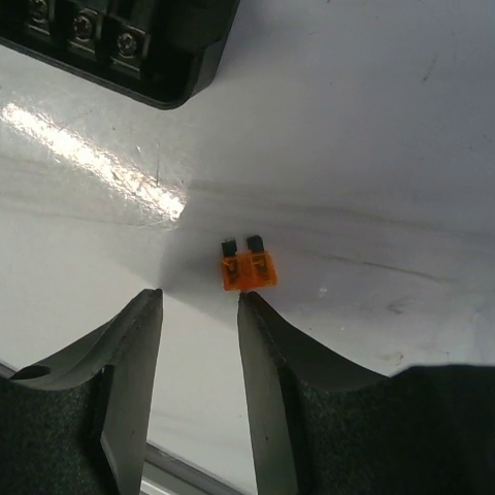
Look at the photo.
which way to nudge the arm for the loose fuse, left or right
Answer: Going by the photo, right.
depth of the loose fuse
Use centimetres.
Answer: Its depth is about 14.1 cm.
